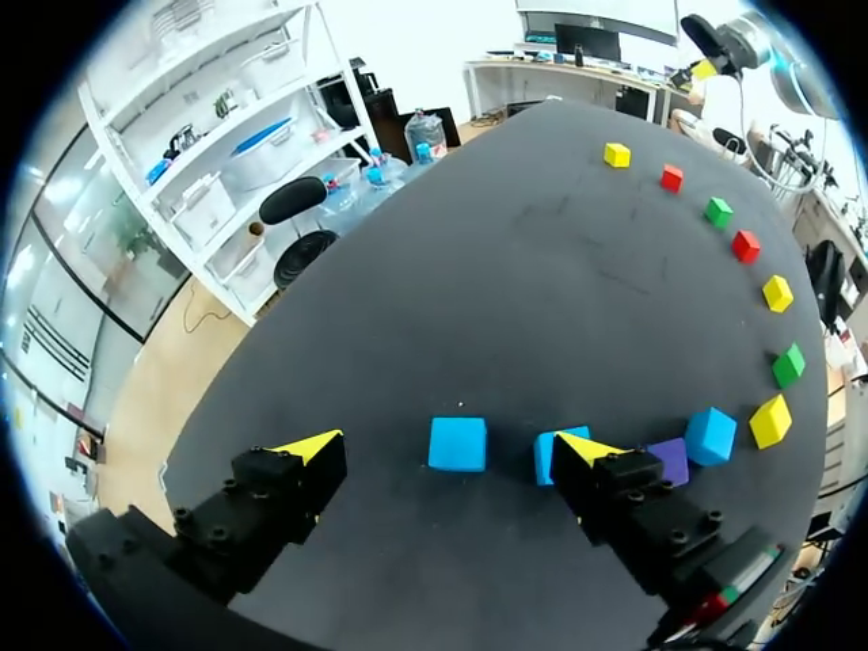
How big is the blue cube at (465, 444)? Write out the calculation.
True size ≈ 3.1 cm
Opposite edges: (430, 443), (486, 445)
Size in the image = √((486 - 430)² + (445 - 443)²) = 56 px
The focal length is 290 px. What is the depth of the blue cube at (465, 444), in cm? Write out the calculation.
Distance = focal length × true size / size in the image = 290 × 3.1 / 56 = 16.1 cm
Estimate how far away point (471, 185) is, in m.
0.34
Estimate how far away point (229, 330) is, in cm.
139.2
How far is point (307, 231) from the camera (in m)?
1.10
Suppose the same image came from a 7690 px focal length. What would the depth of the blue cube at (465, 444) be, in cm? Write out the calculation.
Distance = focal length × true size / size in the image = 7690 × 3.1 / 56 = 425.7 cm
